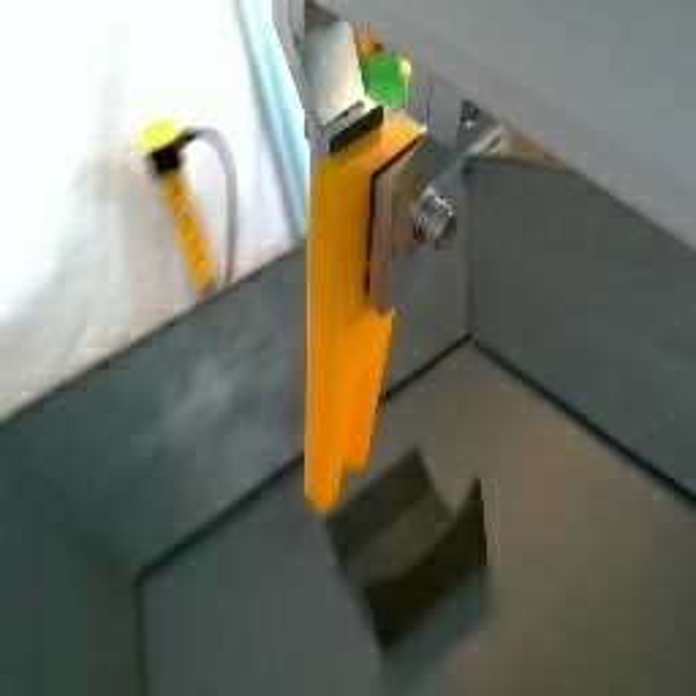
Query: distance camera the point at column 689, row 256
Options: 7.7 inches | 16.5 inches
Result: 16.5 inches
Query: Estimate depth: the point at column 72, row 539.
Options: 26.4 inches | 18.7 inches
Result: 18.7 inches
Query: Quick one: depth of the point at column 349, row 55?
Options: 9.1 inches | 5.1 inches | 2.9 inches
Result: 5.1 inches
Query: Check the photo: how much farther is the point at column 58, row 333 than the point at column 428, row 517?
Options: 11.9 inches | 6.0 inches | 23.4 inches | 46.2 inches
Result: 6.0 inches
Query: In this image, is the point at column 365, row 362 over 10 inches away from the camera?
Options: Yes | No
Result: No
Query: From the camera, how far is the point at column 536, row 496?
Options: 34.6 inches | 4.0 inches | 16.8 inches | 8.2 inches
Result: 16.8 inches
